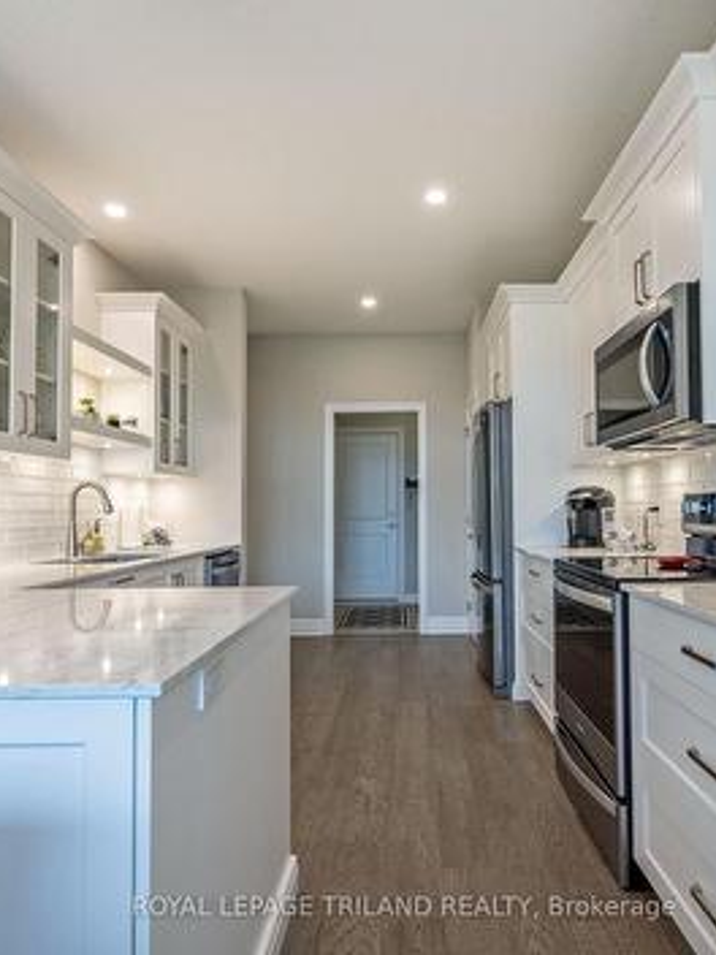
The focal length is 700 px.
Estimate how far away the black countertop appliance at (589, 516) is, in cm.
376.2
